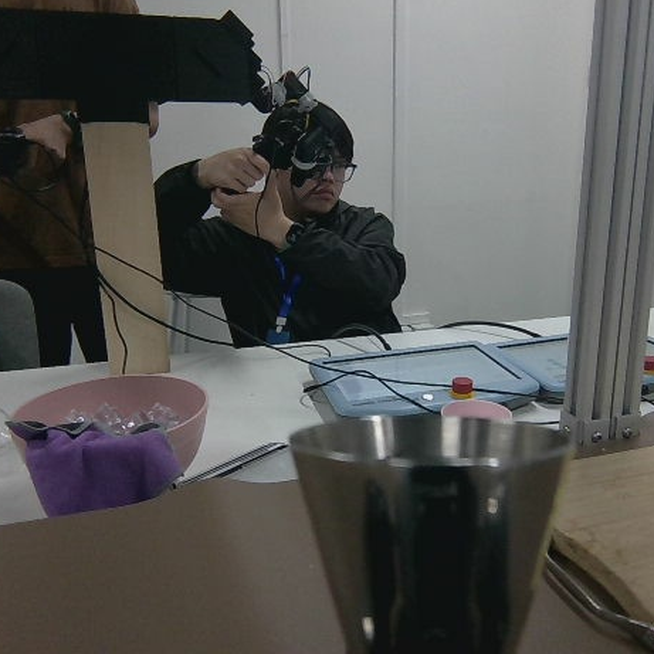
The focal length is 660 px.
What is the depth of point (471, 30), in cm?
251.6
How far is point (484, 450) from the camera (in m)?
0.171
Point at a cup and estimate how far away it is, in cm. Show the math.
Location: (430, 535)
Endpoints: (314, 534), (548, 534)
Size in pixels = 548 − 314 = 234 px
True size ≈ 5.0 cm
Distance from the camera = focal length × true size / size in pixels = 660 × 5.0 / 234 = 14.1 cm
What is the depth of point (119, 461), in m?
0.600
